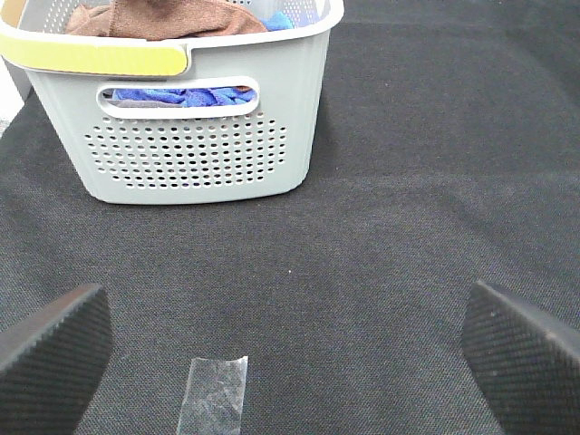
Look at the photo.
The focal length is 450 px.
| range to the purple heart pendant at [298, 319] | not in frame |
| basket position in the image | [200, 154] |
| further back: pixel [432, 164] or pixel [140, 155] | pixel [432, 164] |
